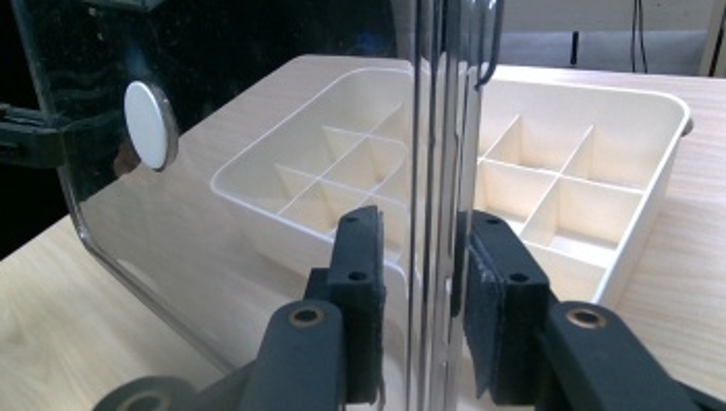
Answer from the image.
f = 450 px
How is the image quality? Slightly soft and grainy
How far away does the point at (714, 69) sit from the point where this was shot? Use cm. 127.8
In this picture, how far from the camera is the knob @ (150, 125)? Use cm. 21.9
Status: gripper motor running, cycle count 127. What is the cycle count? The cycle count is 127.
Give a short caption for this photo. Robot gripper at a clear panel's edge
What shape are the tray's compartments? The compartments are roughly rectangular.
